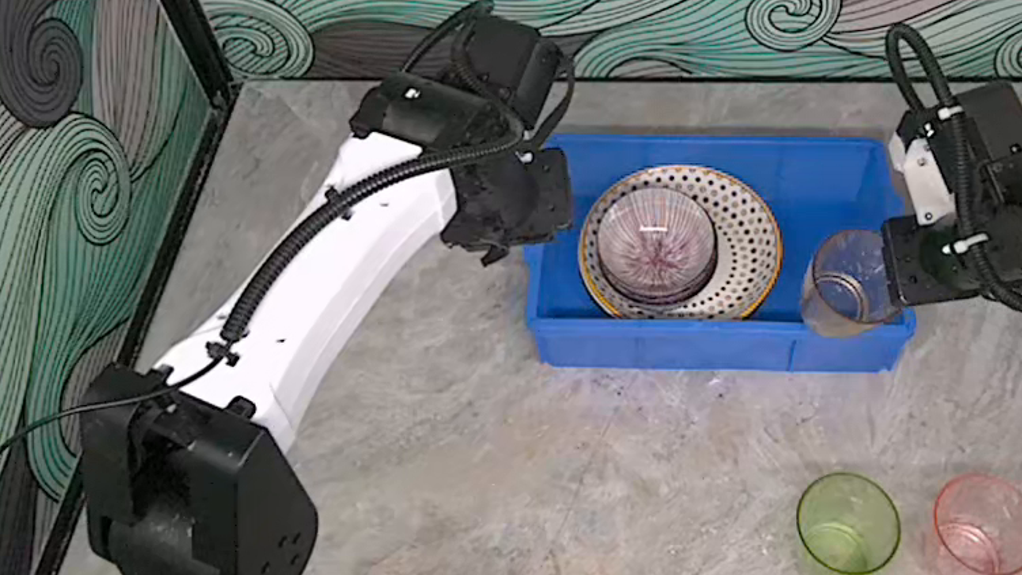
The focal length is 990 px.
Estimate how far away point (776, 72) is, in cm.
126.7
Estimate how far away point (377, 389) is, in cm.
97.3
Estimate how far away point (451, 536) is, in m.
0.878
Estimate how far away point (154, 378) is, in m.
0.464
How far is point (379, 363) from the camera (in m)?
0.990
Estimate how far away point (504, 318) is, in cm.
101.8
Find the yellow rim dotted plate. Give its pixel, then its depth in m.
(748, 230), 1.037 m
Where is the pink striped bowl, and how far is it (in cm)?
(657, 242), 98.8 cm
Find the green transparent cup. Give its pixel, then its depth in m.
(850, 524), 0.869 m
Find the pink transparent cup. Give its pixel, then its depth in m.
(985, 534), 0.865 m
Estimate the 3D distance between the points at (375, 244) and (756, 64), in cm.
80.2
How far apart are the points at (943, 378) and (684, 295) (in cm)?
27.6
